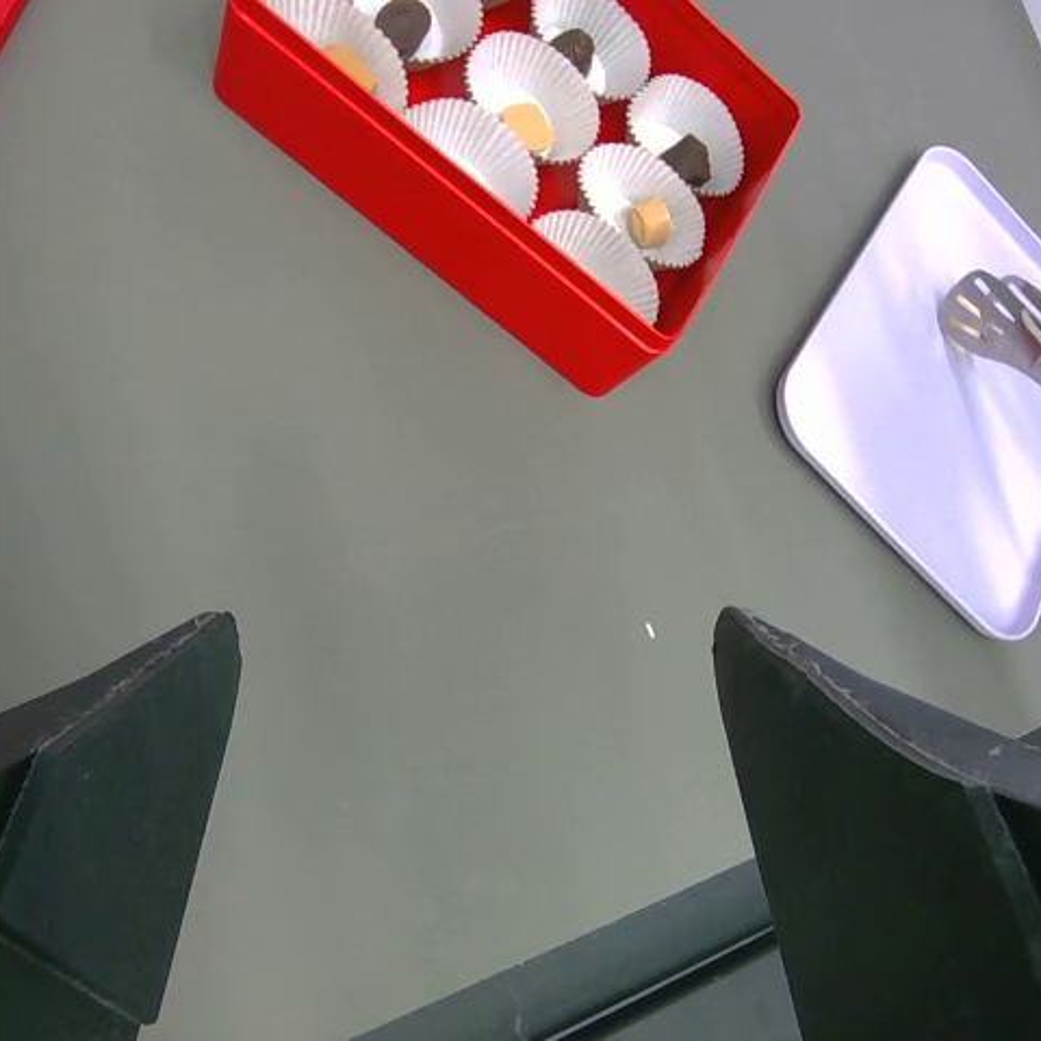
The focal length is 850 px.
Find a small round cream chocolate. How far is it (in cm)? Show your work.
Pixel: (523, 118)
Edges: (514, 105), (550, 148)
Apparent size = √((550 − 514)² + (148 − 105)²) = 56 px
Real size ≈ 2.9 cm
Distance = focal length × real size / apparent size = 850 × 2.9 / 56 = 44.0 cm
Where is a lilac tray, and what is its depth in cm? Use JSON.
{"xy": [957, 456], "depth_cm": 53.2}
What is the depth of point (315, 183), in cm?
40.2
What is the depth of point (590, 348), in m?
0.401
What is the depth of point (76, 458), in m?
0.331
